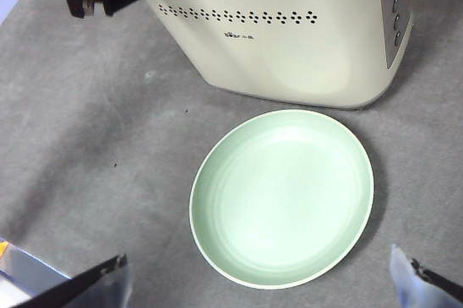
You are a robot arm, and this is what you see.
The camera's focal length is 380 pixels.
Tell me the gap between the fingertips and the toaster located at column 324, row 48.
Approx. 254mm

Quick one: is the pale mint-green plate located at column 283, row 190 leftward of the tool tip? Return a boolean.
False

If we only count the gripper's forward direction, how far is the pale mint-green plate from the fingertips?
Approx. 268mm

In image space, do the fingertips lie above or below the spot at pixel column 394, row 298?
Above

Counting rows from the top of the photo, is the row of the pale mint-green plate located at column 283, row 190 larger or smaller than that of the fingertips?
Smaller

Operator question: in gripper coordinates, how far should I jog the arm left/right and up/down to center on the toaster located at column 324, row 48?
Right 52mm; up 68mm

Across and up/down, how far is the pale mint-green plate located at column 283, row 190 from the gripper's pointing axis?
Right 21mm; down 76mm

